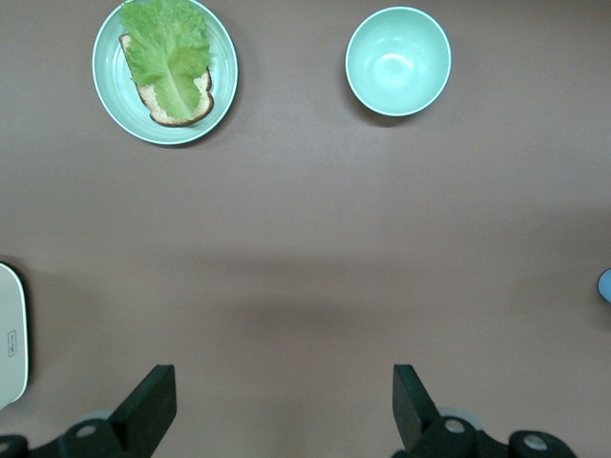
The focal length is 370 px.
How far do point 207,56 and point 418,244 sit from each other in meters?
0.41

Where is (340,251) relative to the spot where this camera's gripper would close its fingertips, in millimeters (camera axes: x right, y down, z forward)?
(59, -34, 400)

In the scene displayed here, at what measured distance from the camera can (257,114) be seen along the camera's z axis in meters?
0.54

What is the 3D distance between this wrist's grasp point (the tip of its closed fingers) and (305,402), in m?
0.49

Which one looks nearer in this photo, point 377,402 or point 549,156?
point 549,156

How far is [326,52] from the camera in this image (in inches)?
20.58

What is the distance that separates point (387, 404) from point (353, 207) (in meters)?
0.33

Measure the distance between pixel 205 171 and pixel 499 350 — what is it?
21.14 inches

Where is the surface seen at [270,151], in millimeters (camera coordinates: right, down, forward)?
(-56, -120, 544)

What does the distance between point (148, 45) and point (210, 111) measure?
11.3 centimetres

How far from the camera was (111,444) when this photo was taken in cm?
9.7

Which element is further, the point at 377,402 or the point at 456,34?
the point at 377,402

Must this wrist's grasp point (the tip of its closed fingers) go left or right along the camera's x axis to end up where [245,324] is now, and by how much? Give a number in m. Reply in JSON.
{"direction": "left", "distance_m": 0.088}

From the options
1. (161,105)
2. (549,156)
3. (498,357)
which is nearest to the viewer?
(161,105)

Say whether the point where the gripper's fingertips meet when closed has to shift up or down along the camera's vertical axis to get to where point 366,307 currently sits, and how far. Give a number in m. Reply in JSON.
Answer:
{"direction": "down", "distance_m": 0.054}

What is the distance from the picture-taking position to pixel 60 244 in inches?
22.35

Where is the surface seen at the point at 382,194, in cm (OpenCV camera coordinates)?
(11.0, -5.8, 55.1)

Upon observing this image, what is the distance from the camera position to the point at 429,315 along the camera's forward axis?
578 millimetres

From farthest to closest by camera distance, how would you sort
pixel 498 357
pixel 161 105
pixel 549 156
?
pixel 498 357
pixel 549 156
pixel 161 105

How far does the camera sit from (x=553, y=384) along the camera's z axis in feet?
1.94

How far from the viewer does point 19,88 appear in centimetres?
53.4

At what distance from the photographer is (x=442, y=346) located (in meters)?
0.58

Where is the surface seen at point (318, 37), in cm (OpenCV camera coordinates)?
(1.4, -27.6, 52.0)

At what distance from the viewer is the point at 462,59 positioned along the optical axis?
1.713 feet

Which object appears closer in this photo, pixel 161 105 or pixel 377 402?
pixel 161 105

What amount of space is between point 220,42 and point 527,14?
43.1 centimetres

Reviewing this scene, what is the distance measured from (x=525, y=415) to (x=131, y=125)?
763 mm
